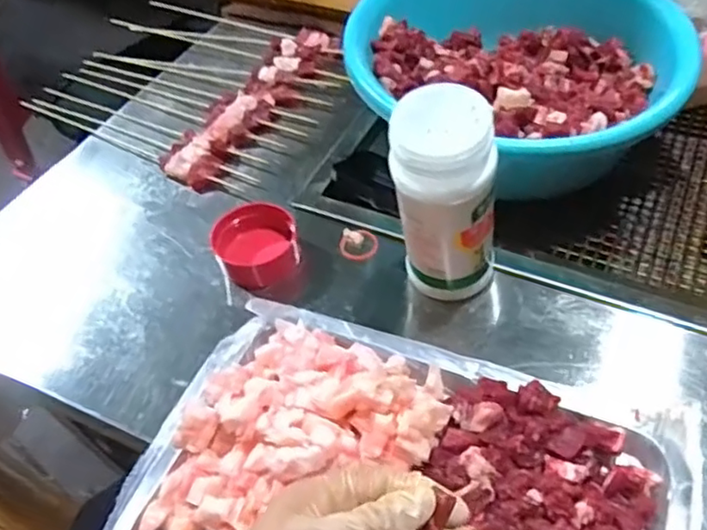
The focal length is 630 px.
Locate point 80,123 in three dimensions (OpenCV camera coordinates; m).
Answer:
(-0.304, -0.159, 0.741)

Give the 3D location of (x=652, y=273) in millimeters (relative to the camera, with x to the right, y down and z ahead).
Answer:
(301, 8, 611)

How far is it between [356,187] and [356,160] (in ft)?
0.08

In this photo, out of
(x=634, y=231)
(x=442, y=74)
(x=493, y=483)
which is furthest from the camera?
(x=634, y=231)

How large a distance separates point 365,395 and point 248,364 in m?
0.10

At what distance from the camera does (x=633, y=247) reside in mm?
631

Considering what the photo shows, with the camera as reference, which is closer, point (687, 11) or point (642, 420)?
point (642, 420)

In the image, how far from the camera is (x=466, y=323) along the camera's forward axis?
46.2 centimetres

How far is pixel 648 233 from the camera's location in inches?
25.04

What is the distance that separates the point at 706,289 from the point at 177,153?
1.697ft

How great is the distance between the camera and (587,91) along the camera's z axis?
544 mm

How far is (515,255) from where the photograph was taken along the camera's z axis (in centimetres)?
48.1

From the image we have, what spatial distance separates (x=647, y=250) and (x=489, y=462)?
1.205 feet

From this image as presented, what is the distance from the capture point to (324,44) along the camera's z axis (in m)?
0.70

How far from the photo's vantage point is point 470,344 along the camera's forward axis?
45.4 centimetres

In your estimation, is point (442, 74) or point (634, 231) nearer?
point (442, 74)

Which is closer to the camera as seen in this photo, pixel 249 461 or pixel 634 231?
pixel 249 461

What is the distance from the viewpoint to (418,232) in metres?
0.41

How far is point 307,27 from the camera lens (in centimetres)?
71.5

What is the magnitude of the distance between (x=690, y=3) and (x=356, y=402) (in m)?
0.47

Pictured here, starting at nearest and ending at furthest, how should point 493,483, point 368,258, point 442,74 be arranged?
point 493,483 < point 368,258 < point 442,74

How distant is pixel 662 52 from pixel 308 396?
0.42 meters

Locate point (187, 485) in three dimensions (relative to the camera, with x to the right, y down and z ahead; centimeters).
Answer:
(-9.9, 13.2, 38.5)
